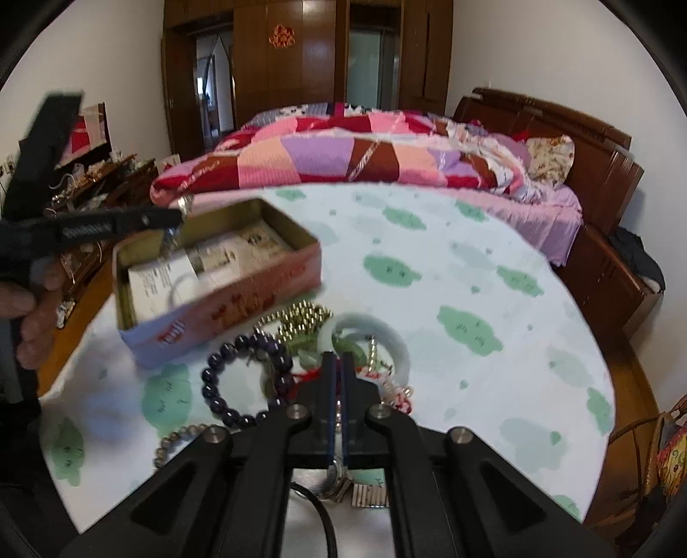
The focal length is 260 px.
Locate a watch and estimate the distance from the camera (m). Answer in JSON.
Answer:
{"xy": [343, 485], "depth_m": 0.129}

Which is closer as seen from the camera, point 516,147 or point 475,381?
point 475,381

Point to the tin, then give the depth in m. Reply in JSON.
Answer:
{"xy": [241, 309], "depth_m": 0.218}

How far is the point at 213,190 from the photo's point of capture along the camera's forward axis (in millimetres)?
794

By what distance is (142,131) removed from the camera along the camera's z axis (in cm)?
183.4

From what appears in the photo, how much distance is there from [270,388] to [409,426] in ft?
0.450

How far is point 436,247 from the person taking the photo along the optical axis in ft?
1.043

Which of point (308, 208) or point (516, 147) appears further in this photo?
point (516, 147)

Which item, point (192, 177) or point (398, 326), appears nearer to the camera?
point (398, 326)

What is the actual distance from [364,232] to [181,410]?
0.290m

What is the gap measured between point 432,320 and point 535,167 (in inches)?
57.79

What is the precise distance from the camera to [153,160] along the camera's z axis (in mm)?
1718

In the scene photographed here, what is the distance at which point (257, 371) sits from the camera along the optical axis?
7.67 inches

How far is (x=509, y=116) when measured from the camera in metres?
1.385

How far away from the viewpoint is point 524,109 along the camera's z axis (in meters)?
1.237

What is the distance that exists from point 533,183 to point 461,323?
123.7cm

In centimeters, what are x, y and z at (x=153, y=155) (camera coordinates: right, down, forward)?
(-208.0, -157.3, 216.4)

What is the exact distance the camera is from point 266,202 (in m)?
0.311

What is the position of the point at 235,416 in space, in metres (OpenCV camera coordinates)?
(-0.070, 0.087, 0.160)
